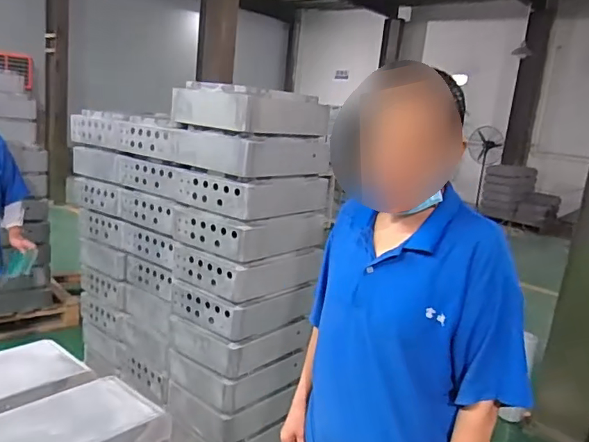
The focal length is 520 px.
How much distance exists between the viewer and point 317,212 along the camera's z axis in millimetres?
1813

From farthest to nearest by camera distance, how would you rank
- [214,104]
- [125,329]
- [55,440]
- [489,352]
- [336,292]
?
[125,329], [214,104], [336,292], [489,352], [55,440]

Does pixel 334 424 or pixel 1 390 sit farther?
pixel 334 424

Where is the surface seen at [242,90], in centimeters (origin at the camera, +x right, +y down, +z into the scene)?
(-15.7, -39.4, 156.0)

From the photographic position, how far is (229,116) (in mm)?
1543

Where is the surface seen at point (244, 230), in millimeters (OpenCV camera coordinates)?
(-157, 29, 1609)

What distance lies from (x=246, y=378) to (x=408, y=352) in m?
0.959

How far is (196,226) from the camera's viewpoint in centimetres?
173.5

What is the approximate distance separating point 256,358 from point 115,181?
0.892 metres

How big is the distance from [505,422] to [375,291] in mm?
2027

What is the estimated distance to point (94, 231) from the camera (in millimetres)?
2148

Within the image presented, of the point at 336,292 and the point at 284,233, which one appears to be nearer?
the point at 336,292

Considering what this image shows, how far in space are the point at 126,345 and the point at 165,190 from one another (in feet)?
2.318

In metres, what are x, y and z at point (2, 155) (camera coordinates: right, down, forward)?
(-1.156, -0.260, 2.039)

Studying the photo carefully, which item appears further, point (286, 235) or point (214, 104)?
point (286, 235)

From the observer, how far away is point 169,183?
1812mm

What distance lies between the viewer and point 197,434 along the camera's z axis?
181.4cm

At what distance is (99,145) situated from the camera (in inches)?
80.86

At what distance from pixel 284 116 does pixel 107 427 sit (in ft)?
4.041

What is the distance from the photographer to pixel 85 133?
208.9cm

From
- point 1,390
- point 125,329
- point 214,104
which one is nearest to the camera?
point 1,390

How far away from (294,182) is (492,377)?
1.035m

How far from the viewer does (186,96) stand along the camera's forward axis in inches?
65.76
